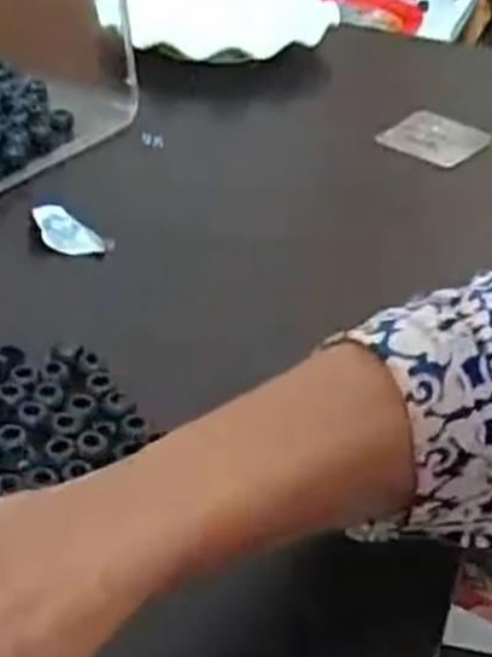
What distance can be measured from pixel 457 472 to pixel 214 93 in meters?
0.500

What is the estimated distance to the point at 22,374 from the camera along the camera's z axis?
41.3cm

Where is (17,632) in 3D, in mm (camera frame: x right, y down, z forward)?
(-55, 73, 220)

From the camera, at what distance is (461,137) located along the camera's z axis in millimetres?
667

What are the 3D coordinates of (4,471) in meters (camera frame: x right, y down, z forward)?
(-0.095, 0.056, 0.364)

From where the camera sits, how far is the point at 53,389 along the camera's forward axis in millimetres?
408

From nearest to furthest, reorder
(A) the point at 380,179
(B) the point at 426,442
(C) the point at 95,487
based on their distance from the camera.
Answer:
(C) the point at 95,487
(B) the point at 426,442
(A) the point at 380,179

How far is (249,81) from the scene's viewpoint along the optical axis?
736 mm

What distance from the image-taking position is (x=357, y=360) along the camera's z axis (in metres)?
0.296

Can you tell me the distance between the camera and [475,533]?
0.336 metres

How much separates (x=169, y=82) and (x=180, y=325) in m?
0.196

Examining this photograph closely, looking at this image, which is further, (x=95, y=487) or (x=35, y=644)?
(x=95, y=487)

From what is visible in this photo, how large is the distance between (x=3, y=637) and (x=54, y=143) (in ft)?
1.450

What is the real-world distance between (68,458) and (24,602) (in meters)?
0.155

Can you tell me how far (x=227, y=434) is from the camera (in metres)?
0.286

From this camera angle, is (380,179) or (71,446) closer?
(71,446)

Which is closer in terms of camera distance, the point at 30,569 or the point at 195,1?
the point at 30,569

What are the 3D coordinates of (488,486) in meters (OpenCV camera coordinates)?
(0.077, 0.051, 0.310)

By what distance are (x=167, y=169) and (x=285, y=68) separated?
0.429 feet

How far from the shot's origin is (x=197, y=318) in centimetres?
79.3

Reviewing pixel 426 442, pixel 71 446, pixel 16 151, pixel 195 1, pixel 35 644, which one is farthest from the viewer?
pixel 195 1

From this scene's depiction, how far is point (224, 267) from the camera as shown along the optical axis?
2.454 feet

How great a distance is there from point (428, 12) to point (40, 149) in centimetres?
75.1
